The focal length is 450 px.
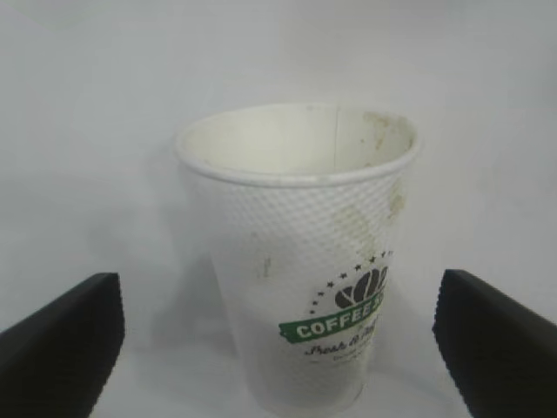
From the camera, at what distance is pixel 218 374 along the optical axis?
0.307 m

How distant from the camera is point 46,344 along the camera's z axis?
86 mm

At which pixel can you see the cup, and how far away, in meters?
(300, 252), 0.134 meters

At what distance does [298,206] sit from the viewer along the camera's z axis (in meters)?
0.124

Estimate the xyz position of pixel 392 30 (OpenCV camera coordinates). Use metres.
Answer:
(0.043, -0.066, 0.180)

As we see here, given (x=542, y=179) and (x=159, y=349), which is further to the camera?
(x=159, y=349)

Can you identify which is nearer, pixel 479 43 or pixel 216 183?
pixel 216 183

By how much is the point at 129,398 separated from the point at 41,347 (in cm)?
30.2

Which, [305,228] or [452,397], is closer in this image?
[305,228]

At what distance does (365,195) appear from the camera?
12.5 cm

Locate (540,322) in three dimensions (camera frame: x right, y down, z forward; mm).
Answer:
(52, 26, 92)

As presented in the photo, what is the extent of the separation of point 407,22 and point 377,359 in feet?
0.591

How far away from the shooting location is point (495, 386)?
97 mm

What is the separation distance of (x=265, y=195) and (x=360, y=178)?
0.026m

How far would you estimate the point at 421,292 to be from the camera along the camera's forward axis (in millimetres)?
231

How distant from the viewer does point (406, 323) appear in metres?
0.242

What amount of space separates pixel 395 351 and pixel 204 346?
128 millimetres

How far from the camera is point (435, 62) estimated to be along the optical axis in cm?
17.7
